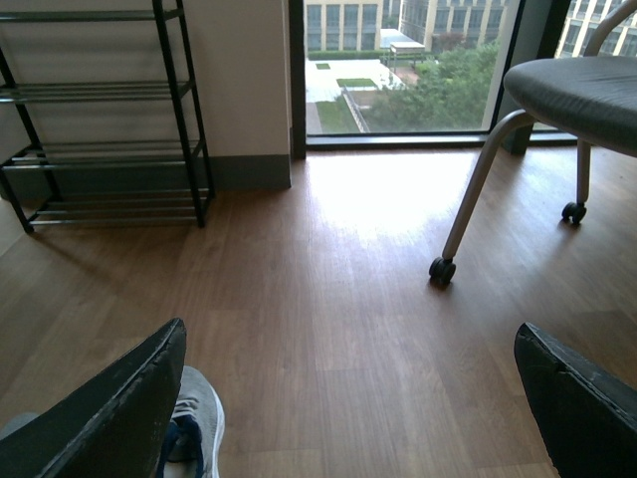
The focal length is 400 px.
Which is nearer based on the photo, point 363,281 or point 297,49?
point 363,281

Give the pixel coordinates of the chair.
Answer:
(577, 90)

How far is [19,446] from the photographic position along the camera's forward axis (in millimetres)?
59

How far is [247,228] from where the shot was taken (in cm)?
112.2

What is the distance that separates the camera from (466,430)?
1.988 ft

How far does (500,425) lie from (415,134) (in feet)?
4.388

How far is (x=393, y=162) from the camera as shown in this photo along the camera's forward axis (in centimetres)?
154.4

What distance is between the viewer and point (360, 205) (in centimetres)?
123.7

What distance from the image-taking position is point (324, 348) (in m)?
0.743

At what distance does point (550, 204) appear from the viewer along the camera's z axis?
1233 millimetres

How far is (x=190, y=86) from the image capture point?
3.518 feet

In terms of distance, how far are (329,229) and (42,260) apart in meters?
0.744

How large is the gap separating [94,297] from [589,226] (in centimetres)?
130.1

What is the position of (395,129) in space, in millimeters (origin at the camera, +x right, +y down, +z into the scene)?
(331, -491, 1708)

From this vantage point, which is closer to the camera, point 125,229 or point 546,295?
point 546,295

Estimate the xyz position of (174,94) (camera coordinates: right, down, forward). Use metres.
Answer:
(-0.357, -0.371, 0.976)

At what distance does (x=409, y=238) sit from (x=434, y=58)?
908 millimetres
